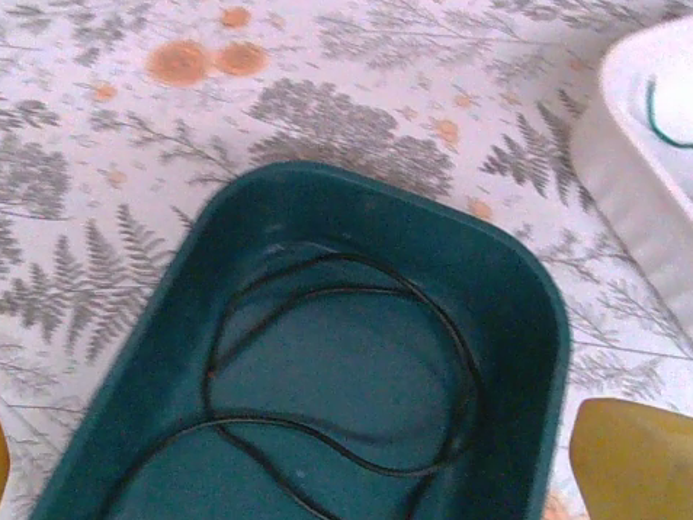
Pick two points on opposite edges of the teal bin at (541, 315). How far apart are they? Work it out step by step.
Actual size: about 17.7 cm
Opposite edges: (111, 368), (567, 368)
Size in pixels = 567 - 111 = 456 px
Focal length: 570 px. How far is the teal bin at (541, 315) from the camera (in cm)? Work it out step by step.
Distance = focal length * actual size / size in pixels = 570 * 17.7 / 456 = 22.1 cm
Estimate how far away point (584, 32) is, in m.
0.393
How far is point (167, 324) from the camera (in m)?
0.254
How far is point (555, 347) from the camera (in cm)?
22.4
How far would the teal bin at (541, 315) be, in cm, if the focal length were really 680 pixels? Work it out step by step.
Distance = focal length * actual size / size in pixels = 680 * 17.7 / 456 = 26.4 cm
